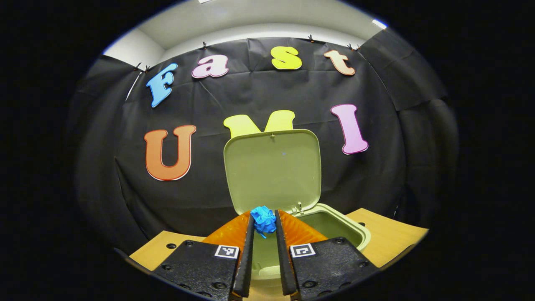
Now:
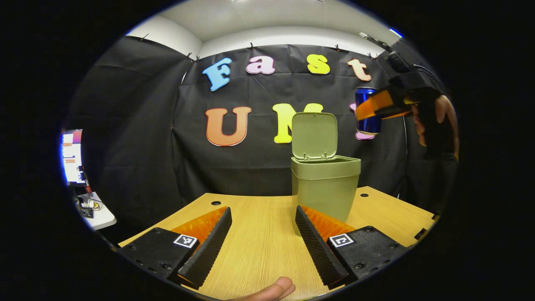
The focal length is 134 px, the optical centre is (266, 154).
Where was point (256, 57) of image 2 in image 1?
[207, 57]
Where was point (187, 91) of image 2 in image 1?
[130, 110]
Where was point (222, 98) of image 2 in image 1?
[163, 116]
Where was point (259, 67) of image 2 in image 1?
[208, 69]
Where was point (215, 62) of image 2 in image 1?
[161, 69]
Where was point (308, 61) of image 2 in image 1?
[272, 55]
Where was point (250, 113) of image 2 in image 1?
[195, 133]
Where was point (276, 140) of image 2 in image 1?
hidden
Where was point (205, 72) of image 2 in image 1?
[148, 83]
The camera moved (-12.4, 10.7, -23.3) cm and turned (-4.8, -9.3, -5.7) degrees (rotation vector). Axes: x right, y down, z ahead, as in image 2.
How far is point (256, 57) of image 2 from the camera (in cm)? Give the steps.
Same point in image 1: (207, 57)
Lens distortion: too large to triangulate
Depth ≈ 77.7 cm
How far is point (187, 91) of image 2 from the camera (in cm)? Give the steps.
Same point in image 1: (130, 110)
Lens distortion: too large to triangulate
Depth ≈ 75.2 cm
